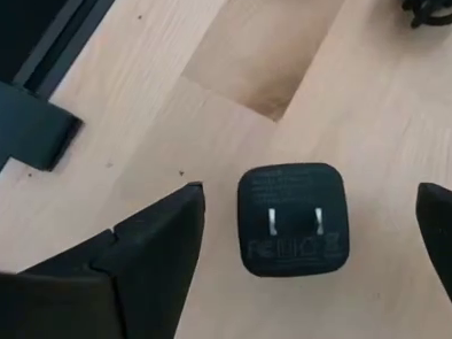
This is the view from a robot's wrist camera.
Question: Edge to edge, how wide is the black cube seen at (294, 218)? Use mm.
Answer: Probably around 30mm.

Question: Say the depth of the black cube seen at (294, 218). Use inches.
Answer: 3.8in from the camera.

